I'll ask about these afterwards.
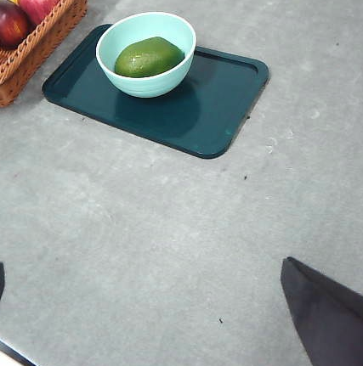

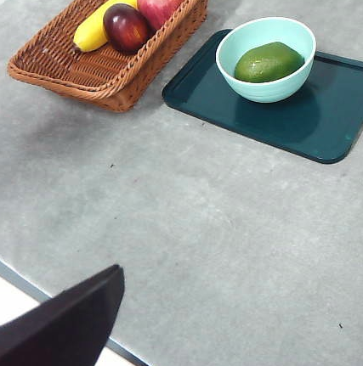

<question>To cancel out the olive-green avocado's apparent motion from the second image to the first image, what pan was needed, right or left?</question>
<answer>left</answer>
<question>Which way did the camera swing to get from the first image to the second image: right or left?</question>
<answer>left</answer>
